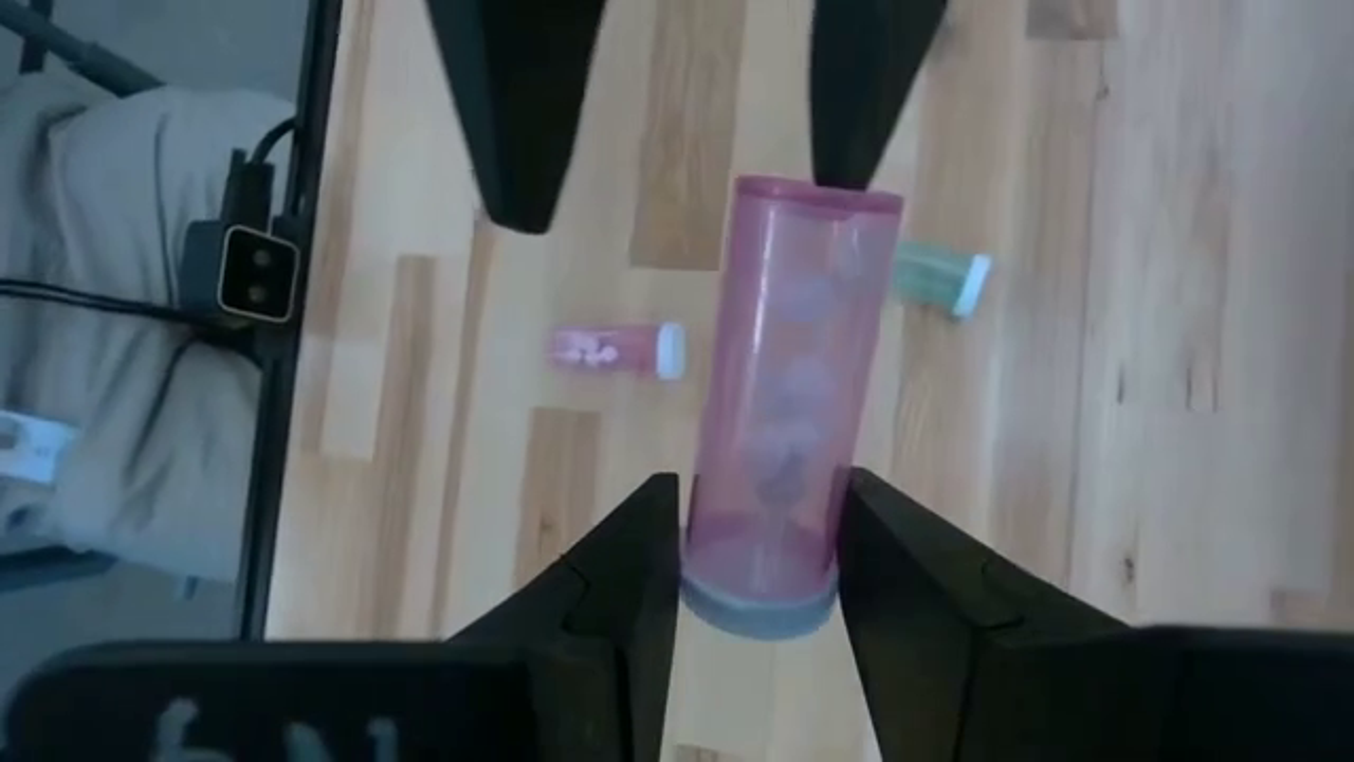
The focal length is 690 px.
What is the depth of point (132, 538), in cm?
63.7
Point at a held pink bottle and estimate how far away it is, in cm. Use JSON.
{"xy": [788, 413], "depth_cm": 9.6}
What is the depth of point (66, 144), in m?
0.643
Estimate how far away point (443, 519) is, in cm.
35.4
